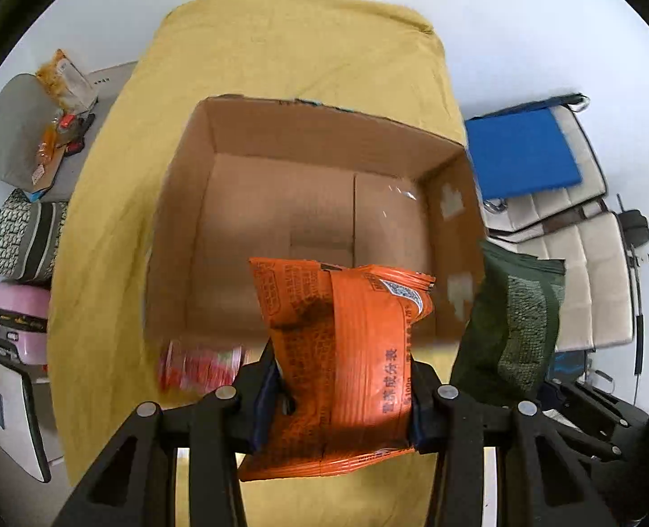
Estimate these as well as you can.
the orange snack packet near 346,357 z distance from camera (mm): 78
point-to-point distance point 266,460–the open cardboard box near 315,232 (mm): 291
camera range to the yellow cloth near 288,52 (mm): 397
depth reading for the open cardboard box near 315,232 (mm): 344
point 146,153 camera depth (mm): 318
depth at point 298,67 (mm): 394
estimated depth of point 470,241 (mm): 308
